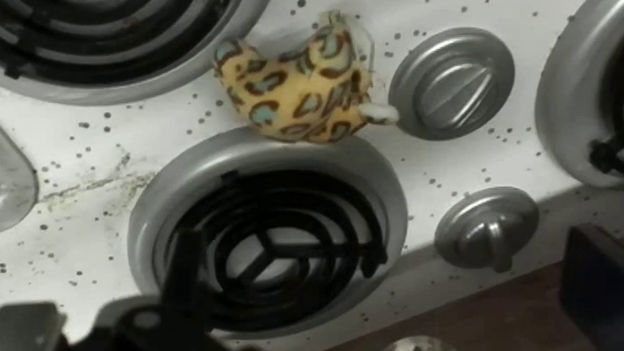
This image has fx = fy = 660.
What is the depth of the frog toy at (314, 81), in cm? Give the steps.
Physical size ~ 4.8 cm
Edge pixels: (233, 105), (366, 66)
Size in the image = sqrt((366 - 233)**2 + (105 - 66)**2) = 139 px
Depth = focal length * physical size / size in the image = 660 * 4.8 / 139 = 22.8 cm
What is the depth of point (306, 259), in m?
0.311
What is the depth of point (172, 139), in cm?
26.9
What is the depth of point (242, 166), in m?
0.271
